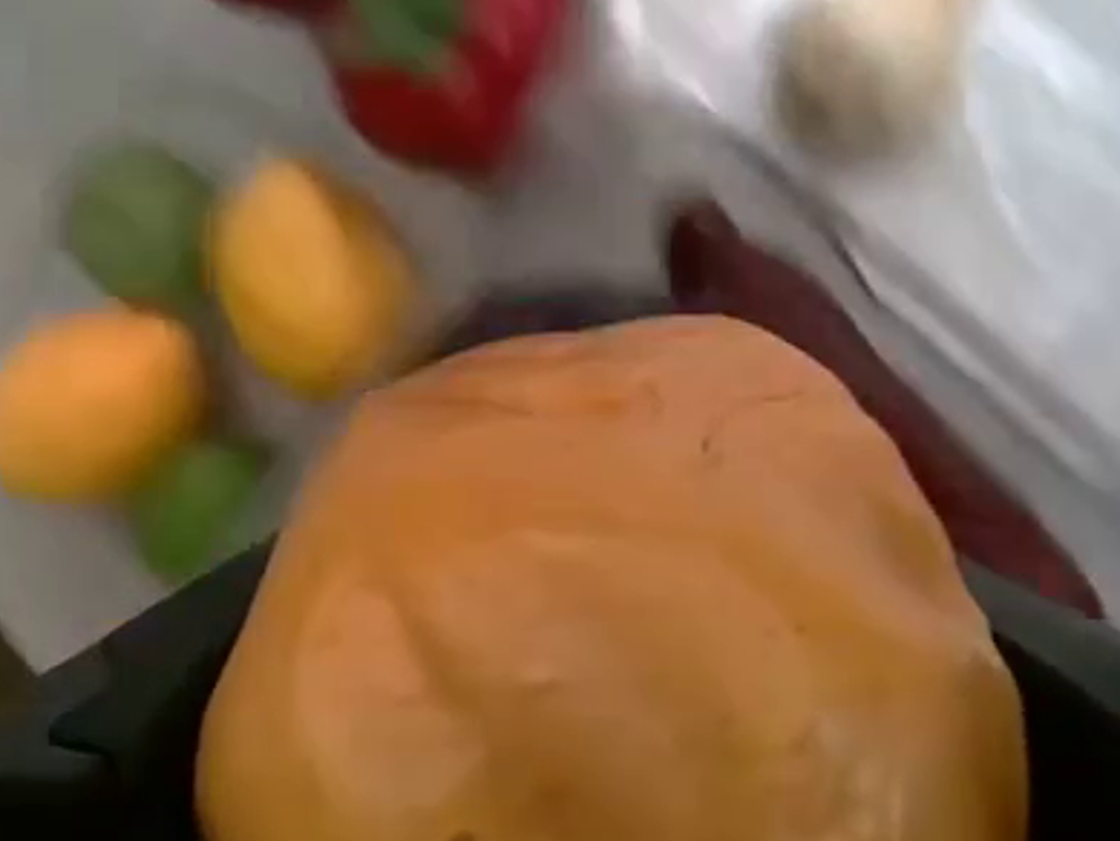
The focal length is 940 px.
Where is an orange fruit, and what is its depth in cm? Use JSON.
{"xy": [617, 637], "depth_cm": 6.1}
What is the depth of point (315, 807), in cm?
5.9
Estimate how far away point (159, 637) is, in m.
0.08
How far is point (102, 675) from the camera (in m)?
0.07
